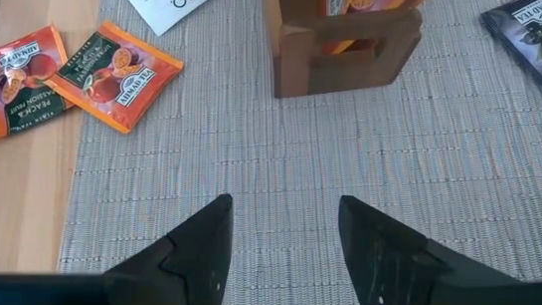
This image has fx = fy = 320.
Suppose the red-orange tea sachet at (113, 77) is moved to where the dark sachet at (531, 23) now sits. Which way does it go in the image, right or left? Right.
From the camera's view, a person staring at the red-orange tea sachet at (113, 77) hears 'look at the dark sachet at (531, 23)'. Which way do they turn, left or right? Right.
